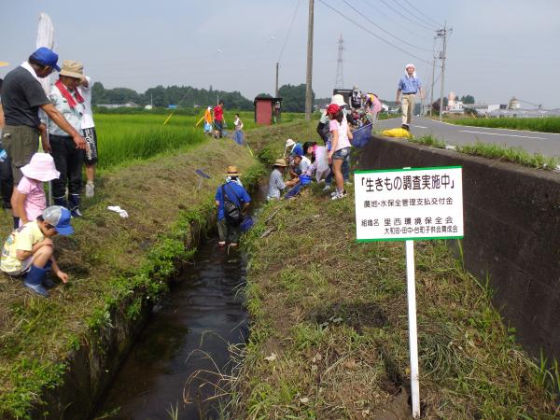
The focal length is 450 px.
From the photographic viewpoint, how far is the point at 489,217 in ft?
12.3

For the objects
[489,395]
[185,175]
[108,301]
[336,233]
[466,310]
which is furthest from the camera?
[185,175]

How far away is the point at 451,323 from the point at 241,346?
7.79 feet

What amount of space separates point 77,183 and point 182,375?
2876mm

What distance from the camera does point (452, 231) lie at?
284cm

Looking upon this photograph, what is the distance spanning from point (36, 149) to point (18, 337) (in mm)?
2108

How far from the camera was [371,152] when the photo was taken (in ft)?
28.1

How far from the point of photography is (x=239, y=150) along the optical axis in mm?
17000

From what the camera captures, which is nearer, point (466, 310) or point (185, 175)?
point (466, 310)

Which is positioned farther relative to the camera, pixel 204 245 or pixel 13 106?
pixel 204 245

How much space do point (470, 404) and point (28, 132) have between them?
15.3ft

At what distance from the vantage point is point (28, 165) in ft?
14.0

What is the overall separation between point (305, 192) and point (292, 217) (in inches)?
51.0

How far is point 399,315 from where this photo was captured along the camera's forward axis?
149 inches

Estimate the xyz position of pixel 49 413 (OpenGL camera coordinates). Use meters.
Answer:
(-1.65, -1.45, -3.19)

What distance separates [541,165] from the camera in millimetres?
3566

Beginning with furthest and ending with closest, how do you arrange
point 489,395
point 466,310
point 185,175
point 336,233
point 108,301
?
point 185,175, point 336,233, point 108,301, point 466,310, point 489,395

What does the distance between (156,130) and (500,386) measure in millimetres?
12602

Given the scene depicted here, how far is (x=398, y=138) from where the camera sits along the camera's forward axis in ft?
25.5

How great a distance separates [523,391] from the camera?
290 cm

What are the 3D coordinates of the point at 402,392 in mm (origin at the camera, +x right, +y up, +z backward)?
(847, -1260, -3092)

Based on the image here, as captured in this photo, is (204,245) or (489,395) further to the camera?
(204,245)

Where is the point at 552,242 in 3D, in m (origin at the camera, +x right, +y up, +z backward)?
(1.76, -0.21, -2.90)
